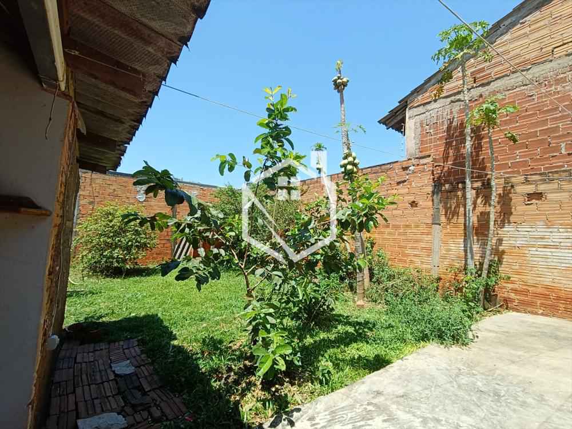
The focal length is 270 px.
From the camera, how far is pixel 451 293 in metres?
5.68

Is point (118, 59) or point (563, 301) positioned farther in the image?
point (563, 301)

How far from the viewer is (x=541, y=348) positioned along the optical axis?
3.40m

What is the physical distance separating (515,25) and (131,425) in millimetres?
8620

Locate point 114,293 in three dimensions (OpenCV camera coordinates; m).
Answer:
(-3.99, 1.84, 6.18)

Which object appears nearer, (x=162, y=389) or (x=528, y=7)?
(x=162, y=389)

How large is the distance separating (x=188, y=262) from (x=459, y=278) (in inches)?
224

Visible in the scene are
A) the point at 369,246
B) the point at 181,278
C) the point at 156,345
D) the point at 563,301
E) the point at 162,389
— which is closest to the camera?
the point at 181,278

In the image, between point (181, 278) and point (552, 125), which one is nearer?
point (181, 278)

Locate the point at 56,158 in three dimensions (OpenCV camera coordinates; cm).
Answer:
(-127, -31, 147)

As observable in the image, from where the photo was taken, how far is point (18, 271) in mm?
1337

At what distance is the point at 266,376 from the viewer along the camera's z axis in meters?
2.57

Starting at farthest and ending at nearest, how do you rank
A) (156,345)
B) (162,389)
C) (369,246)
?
1. (369,246)
2. (156,345)
3. (162,389)

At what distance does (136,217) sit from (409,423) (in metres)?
2.62

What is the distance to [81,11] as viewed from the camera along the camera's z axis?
1.25 metres

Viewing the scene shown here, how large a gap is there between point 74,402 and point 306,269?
2436 millimetres

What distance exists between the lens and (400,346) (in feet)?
11.5

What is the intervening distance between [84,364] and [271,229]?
2.72m

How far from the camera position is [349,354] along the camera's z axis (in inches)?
131

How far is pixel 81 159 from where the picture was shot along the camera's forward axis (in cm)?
386

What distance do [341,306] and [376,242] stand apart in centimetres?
253

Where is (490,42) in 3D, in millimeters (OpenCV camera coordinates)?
(4388, -3689, 5703)

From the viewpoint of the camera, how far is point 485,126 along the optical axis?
17.3 feet
